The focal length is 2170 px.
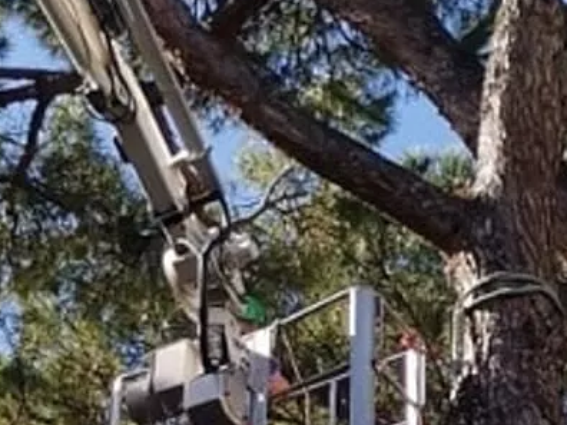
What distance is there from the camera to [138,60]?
635 centimetres

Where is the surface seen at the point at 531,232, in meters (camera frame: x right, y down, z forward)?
(0.64, 0.05, 5.62)

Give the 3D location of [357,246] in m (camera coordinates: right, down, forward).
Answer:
(0.27, 0.13, 8.11)

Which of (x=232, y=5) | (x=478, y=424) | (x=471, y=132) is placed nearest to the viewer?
(x=478, y=424)

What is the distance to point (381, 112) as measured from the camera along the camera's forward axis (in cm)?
859

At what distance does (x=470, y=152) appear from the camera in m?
6.25

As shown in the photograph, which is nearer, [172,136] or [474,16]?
[172,136]

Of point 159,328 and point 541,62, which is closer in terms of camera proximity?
point 541,62

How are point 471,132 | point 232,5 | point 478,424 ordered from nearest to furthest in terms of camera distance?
point 478,424, point 471,132, point 232,5

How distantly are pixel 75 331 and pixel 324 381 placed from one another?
10.7ft

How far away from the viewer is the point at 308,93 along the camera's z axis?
8.47 metres

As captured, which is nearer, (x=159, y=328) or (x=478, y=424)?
(x=478, y=424)

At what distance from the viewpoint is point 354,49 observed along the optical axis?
8430 mm

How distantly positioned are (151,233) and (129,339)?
447mm

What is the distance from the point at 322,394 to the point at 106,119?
125 cm

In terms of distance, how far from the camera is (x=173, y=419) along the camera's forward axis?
18.2 ft

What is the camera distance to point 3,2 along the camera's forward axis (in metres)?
8.07

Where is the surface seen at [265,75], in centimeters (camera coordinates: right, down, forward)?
(-6, -43, 674)

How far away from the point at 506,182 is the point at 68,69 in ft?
7.36

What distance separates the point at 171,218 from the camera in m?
6.28

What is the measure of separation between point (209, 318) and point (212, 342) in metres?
0.14

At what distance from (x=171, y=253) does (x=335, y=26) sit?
7.62ft

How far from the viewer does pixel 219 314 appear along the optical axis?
226 inches
